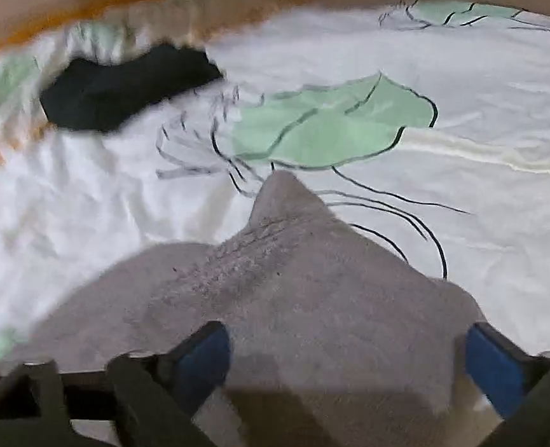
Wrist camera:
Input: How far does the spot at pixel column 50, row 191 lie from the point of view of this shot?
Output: That's 46.8 centimetres.
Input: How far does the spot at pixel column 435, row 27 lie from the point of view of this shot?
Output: That's 67.0 centimetres.
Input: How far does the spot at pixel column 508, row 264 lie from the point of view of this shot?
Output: That's 26.0 centimetres.
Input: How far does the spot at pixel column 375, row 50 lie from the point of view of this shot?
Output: That's 62.8 centimetres.
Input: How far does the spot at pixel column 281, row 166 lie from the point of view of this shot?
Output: That's 41.4 centimetres.
